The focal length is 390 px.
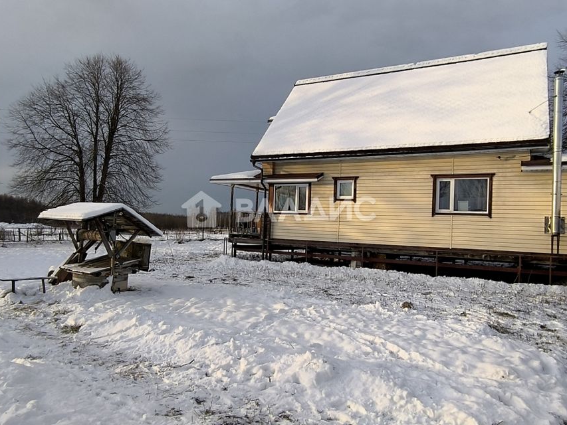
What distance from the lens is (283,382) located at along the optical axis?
4.02 m

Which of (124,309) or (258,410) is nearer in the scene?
(258,410)

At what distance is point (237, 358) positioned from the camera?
462cm

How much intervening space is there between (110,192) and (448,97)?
21767 mm

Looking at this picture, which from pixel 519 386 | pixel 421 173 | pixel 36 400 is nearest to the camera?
pixel 36 400

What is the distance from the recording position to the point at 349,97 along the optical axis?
54.1 feet

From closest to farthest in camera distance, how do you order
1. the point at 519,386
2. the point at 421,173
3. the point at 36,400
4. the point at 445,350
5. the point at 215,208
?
the point at 36,400 → the point at 519,386 → the point at 445,350 → the point at 421,173 → the point at 215,208

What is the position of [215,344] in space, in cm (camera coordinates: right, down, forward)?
(-88, 172, 502)

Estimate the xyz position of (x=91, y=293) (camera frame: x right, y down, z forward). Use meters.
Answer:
(-3.90, 1.64, 7.79)

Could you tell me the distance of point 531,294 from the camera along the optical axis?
9322mm

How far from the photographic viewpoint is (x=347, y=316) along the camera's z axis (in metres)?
6.50

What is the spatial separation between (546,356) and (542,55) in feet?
42.8

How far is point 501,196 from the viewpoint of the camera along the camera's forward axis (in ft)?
36.8

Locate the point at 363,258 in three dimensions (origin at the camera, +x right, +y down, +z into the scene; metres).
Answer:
(2.69, 1.54, 12.90)

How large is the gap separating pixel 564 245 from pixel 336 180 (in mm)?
6840

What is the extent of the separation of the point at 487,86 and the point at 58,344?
14.6m

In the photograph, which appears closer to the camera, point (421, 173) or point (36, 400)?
point (36, 400)

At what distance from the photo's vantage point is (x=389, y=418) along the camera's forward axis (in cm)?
338

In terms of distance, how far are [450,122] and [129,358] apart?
11.6m

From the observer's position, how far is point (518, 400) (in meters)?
3.64

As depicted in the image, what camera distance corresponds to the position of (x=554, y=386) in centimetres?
405

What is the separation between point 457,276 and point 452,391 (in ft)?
30.0
